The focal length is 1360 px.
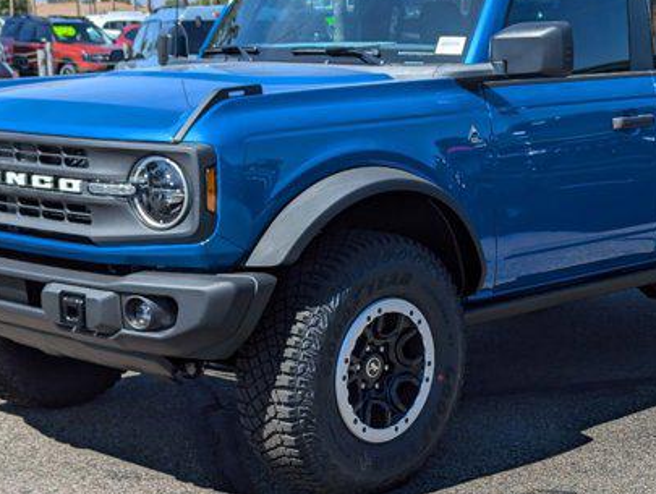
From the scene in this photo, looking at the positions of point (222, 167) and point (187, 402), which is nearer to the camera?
point (222, 167)

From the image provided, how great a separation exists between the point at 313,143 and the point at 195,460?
1400 millimetres

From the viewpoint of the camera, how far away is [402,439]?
4.62 metres

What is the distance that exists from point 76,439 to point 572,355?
2.54m

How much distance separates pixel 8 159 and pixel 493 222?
171 centimetres

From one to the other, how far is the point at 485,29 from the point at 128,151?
62.8 inches

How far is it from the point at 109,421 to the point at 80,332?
4.68 feet

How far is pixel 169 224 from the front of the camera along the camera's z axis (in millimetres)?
4140

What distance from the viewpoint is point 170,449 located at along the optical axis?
5200 mm

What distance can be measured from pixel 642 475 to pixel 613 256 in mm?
1051

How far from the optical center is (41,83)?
503cm

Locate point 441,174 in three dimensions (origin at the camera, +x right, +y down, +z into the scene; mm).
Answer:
(393, -253, 4710)

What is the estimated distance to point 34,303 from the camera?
4.44 metres

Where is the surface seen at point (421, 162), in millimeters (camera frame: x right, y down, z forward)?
(321, -288, 4649)

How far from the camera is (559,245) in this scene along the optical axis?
206 inches

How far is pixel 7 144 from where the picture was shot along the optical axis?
456 centimetres

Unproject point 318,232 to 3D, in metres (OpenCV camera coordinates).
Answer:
(-0.03, -0.05, 4.28)

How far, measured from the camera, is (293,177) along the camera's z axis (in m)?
4.28

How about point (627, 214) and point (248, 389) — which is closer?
point (248, 389)

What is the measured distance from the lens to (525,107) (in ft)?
16.5

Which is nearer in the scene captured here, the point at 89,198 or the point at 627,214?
the point at 89,198
